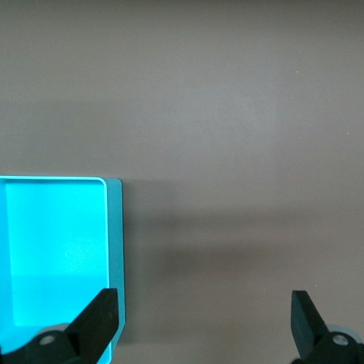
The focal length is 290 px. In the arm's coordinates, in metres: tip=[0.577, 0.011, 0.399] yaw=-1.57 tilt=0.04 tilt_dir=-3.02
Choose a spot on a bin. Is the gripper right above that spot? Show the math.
Bin: pixel (115, 250)
Where the gripper would land: (218, 191)
Error right in the image ≈ -0.184 m
Error up in the image ≈ -0.096 m
Image right, in the arm's axes = (cos(yaw), sin(yaw)) = (cos(-1.57), sin(-1.57)) = (0.001, -1.000)
Image up, in the arm's axes = (-sin(yaw), cos(yaw)) = (1.000, 0.001)
Move = error right * image right + error up * image up = -0.184 * (0.001, -1.000) + (-0.096) * (1.000, 0.001) = (-0.096, 0.184) m
Goal = tip + move = (0.577, 0.011) + (-0.096, 0.184) = (0.481, 0.195) m
Distance to move = sqrt((-0.096)^2 + 0.184^2) = 0.208 m
Lined up (within 0.02 m)? 0.208 >= 0.02, so no
